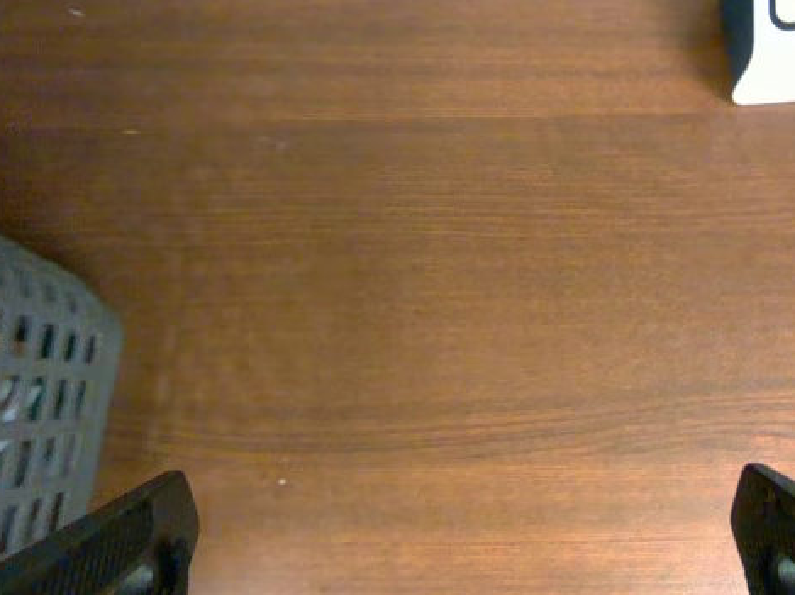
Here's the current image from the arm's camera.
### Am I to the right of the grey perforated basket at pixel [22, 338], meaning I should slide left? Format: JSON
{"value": true}

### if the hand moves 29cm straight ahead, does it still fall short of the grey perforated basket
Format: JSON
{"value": false}

